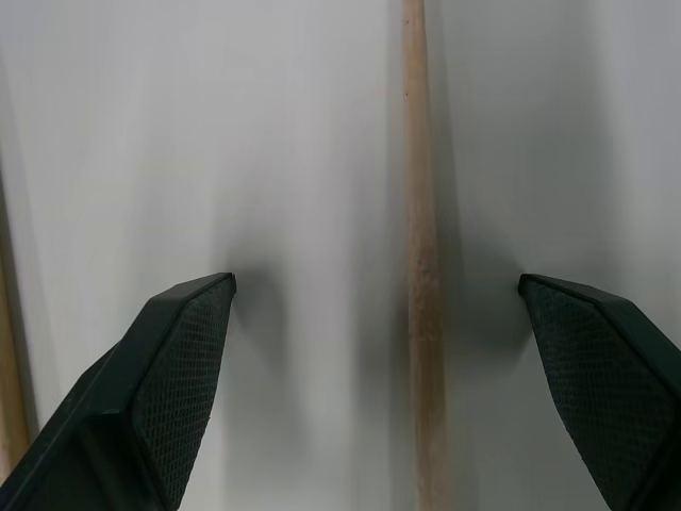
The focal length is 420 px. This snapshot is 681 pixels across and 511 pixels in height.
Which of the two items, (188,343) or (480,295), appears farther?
(480,295)

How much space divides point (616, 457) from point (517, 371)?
3.0cm

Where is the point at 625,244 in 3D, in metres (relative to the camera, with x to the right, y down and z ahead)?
(0.069, -0.003, 0.101)

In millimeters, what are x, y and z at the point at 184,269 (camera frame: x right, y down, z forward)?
(-40, 3, 108)

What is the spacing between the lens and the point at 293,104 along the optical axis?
0.361 feet

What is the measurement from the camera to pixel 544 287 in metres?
0.087

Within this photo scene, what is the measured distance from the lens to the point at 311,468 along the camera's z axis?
97 mm

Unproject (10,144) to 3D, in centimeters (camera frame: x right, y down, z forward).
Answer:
(-9.4, -3.2, 11.8)

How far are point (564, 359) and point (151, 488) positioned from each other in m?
0.076

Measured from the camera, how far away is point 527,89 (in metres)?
0.108

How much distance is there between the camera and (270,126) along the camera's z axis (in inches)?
4.31

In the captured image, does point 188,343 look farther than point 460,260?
No

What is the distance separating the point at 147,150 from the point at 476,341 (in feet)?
0.321

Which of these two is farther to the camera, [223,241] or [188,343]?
[223,241]

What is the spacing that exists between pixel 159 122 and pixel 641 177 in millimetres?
126

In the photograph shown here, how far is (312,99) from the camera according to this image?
0.110 meters

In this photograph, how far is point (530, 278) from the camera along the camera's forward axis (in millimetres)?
93

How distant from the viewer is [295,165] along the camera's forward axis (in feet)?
0.351

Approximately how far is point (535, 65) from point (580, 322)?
0.233ft

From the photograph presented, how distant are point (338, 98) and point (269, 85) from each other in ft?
0.062

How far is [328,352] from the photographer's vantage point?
10.1cm
